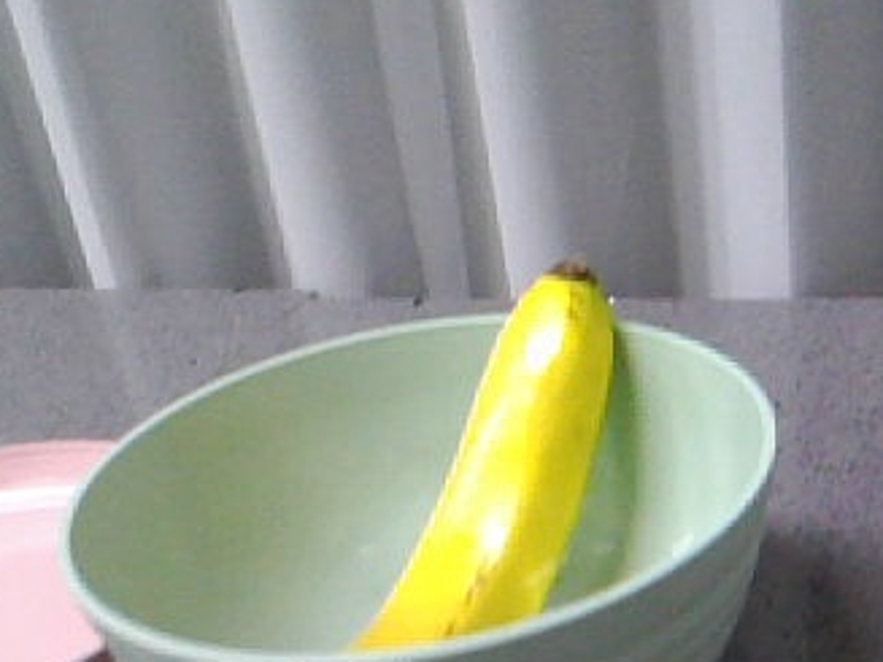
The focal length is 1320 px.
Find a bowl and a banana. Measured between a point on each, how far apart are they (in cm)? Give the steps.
Bowl: at (241, 530), depth ≈ 42.7 cm
Banana: at (487, 557), depth ≈ 39.6 cm
Gap in the image plane ≈ 8.3 cm
Depth gap = 42.7 - 39.6 = 3.1 cm
Total distance = √(gap in the image plane² + depth gap²) = √(8.3² + 3.1²) = 8.9 cm
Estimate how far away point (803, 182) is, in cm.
67.6
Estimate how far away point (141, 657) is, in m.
0.309
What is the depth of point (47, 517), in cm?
54.8
